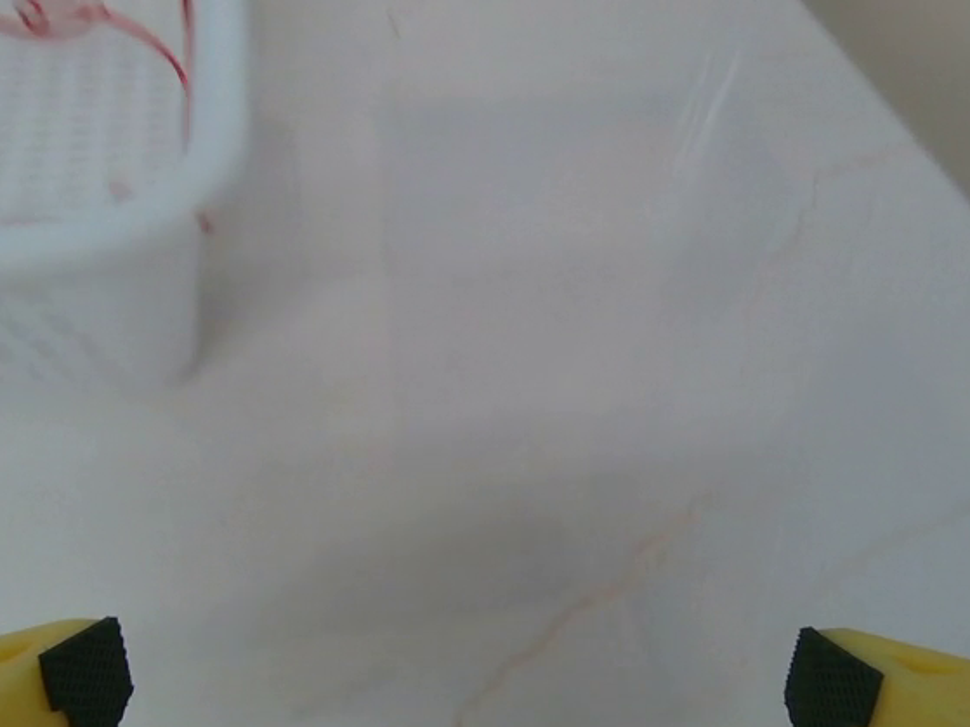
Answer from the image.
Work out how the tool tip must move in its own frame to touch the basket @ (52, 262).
7.8 centimetres to the left; 4.0 centimetres up; 6.0 centimetres forward

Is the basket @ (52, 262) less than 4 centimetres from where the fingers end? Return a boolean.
false

